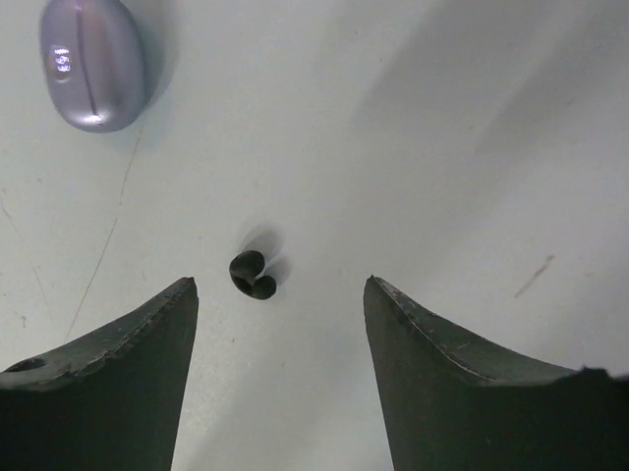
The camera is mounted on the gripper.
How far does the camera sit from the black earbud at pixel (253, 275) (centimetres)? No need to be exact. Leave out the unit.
21
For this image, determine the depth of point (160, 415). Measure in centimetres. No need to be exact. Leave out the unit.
10
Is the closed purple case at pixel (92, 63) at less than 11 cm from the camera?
no
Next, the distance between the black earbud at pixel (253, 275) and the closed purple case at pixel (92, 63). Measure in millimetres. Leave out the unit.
123
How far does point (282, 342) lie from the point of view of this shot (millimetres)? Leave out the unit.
231
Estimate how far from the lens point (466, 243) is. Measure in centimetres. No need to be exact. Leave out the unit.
21
